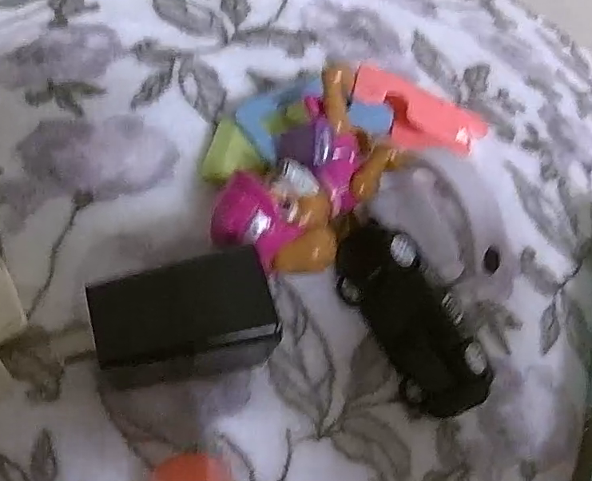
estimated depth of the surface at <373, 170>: 177 mm.
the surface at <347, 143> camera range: 177 mm.
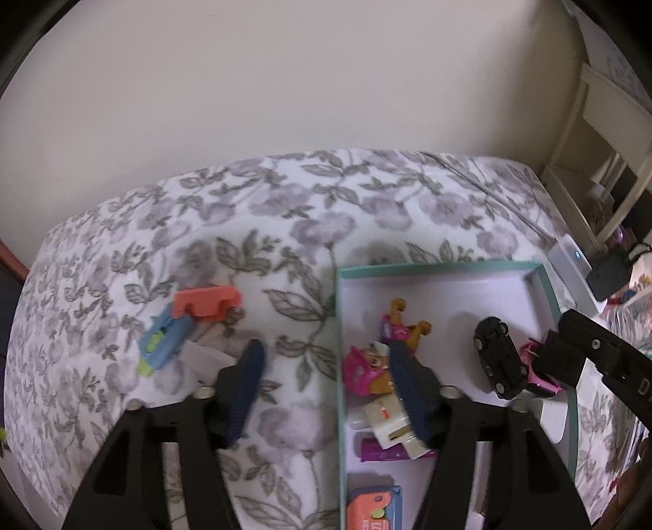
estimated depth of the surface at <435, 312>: 210 mm.
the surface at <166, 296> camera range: 243 mm.
